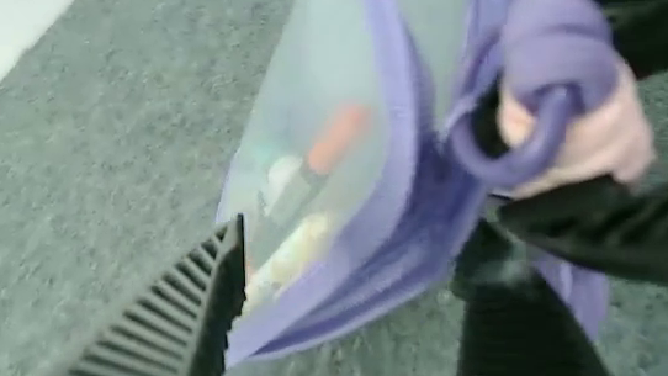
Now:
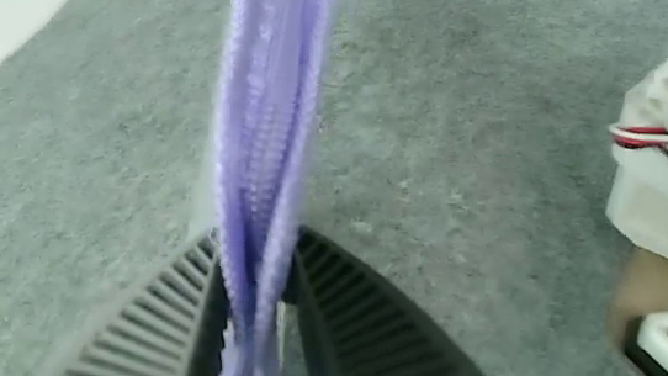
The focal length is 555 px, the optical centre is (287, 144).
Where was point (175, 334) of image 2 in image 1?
on the gripper
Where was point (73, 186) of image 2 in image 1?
[103, 196]
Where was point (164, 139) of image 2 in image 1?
[196, 142]
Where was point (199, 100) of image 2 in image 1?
[231, 96]
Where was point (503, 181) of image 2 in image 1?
hidden
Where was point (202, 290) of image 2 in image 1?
on the gripper
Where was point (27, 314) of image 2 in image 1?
[64, 342]
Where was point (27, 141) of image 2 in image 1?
[53, 144]
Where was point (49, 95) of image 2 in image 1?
[73, 92]
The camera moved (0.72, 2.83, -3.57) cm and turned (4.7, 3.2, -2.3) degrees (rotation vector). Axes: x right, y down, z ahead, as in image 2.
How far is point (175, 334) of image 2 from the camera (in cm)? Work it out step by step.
Same point in image 1: it moves with the camera, so can't triangulate
Depth: about 8.8 cm
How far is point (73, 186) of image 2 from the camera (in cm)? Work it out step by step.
Same point in image 1: (103, 196)
Lens distortion: small
Without the rotation = (103, 196) rotated by (-4.7, -3.2, 2.3) degrees = (63, 236)
Parallax in y = 236 - 186 = 50 px
Pixels from centre = 236 - 144 = 92 px
Depth = (focal length * move down - pixels from centre * move ahead) / parallax = (555 * 2.83 - 92 * (-3.57)) / 50 = (1570.65 - (-328.44)) / 50 = 1899.09 / 50 = 38.0 cm
